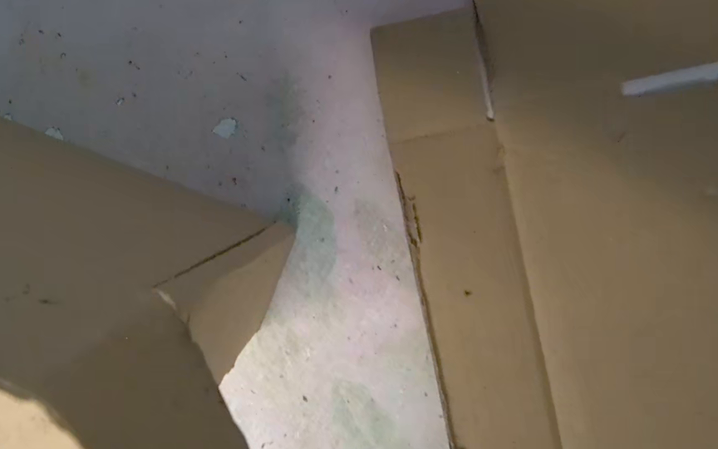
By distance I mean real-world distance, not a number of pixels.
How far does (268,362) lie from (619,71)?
199mm

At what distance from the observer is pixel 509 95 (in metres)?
0.273

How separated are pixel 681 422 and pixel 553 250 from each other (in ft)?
0.258

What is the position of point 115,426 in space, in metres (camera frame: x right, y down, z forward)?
(-0.041, 0.032, 0.091)

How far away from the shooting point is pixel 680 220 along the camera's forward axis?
276 millimetres

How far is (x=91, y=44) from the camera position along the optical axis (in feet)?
0.906

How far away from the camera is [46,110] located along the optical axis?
0.910 feet

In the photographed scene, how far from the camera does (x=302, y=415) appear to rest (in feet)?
0.925

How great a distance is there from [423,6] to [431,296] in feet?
0.415

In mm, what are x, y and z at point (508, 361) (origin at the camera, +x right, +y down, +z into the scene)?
(60, 54, 275)

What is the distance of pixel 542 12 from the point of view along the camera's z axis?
0.271 metres

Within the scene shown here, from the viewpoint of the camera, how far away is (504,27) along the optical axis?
0.271m

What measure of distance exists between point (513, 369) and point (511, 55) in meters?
0.129

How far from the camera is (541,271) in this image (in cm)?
27.6

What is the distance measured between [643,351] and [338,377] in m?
0.127

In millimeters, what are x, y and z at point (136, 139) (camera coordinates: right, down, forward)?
(-117, -41, 278)

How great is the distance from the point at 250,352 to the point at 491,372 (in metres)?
0.108

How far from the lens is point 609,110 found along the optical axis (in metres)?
0.274
